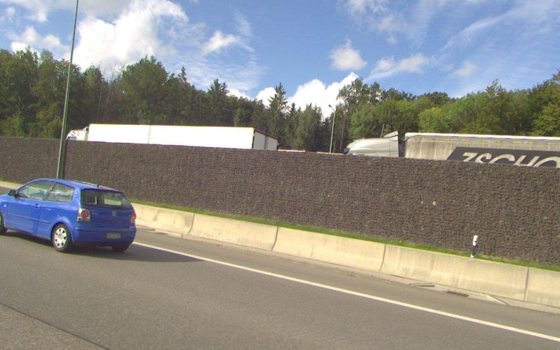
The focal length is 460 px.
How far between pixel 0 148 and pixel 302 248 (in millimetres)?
25653

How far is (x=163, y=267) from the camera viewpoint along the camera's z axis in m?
8.94

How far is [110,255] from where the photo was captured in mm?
9421

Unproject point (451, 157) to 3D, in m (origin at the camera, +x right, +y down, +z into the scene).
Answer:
(6.96, -0.70, 18.64)

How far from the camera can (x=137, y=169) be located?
920 inches

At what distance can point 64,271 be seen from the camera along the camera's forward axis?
7.25m

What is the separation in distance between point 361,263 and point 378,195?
14.9 ft

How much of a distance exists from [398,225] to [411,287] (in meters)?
5.53

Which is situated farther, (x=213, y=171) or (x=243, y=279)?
(x=213, y=171)

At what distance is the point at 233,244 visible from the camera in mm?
14723

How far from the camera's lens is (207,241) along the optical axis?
48.5 feet

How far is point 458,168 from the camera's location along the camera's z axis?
15332mm

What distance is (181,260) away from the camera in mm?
10219

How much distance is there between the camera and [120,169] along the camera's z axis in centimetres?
2402

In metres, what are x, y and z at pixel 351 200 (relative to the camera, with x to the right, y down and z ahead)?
(2.69, 0.95, 17.21)

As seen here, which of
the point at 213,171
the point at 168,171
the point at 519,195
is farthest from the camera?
the point at 168,171

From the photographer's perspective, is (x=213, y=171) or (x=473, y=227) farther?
(x=213, y=171)

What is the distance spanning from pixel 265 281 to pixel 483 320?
4.04 meters

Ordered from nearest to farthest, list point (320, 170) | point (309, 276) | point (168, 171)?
point (309, 276) → point (320, 170) → point (168, 171)

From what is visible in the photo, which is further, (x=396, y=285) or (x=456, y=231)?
(x=456, y=231)

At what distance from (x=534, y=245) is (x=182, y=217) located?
1166 centimetres

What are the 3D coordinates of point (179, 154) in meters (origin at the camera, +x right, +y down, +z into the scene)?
(-4.84, -0.93, 21.94)

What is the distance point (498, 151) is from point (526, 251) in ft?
16.4
